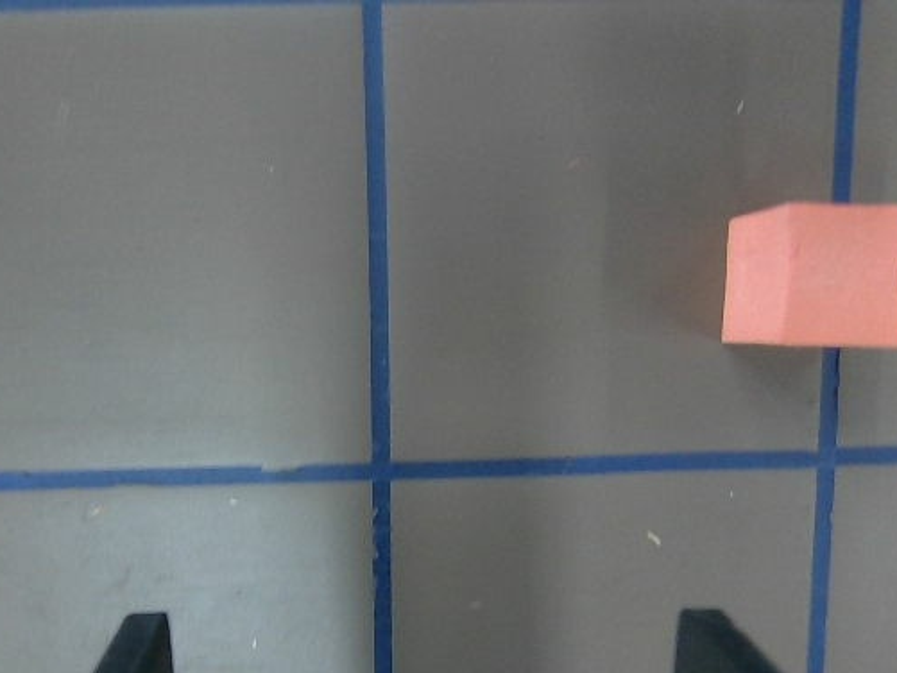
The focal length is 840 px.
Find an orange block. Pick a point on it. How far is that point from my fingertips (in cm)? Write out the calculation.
Where the fingertips would meet: at (422, 630), depth ~ 15.9 cm
Orange block: at (815, 269), depth ~ 38.2 cm
Ahead = object depth - fingertip depth = 38.2 - 15.9 = 22.3 cm
Right of the fingertips ~ 19.6 cm
Down from the fingertips ~ -11.1 cm
Total distance = sqrt(ahead**2 + right**2 + down**2) = sqrt(22.3**2 + 19.6**2 + (-11.1)**2) = 31.7 cm
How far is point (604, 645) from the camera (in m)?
0.46
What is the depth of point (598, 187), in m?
0.43
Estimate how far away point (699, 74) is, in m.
0.43
